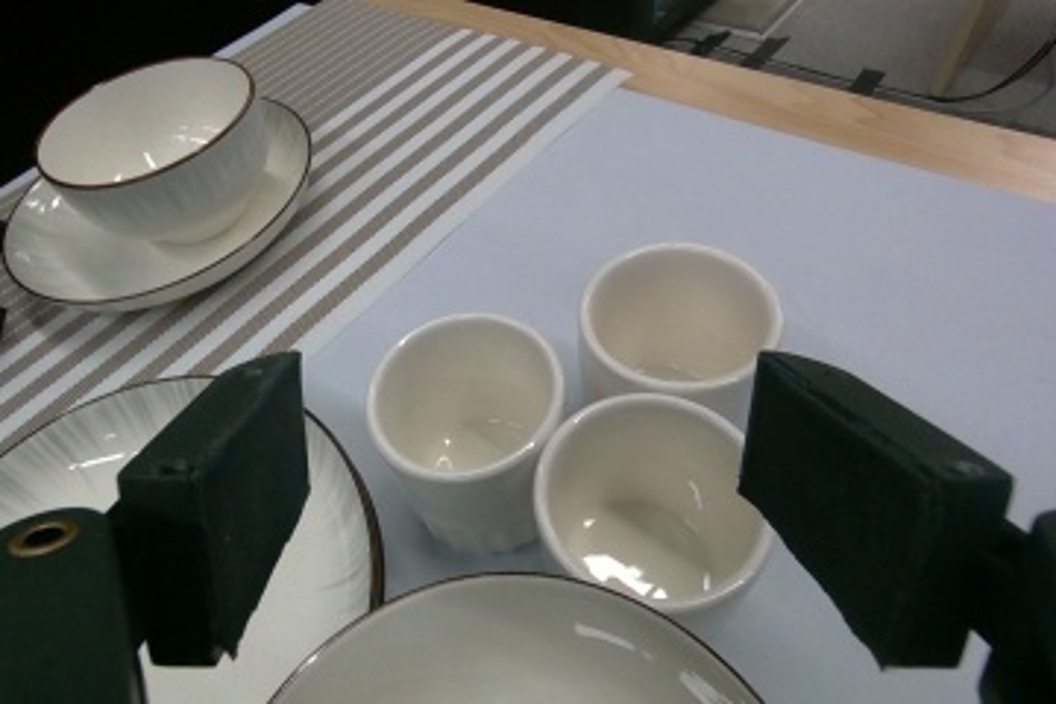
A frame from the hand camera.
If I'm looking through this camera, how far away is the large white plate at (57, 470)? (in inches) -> Close to 10.1 in.
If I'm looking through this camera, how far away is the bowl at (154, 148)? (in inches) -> Close to 14.6 in.
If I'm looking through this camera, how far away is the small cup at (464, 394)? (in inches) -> Close to 9.6 in.
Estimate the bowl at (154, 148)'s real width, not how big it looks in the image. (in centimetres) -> Somewhere near 11.6 cm.
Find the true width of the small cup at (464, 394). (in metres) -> Around 0.054 m across.
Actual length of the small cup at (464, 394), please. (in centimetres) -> Roughly 8.2 cm at its longest.
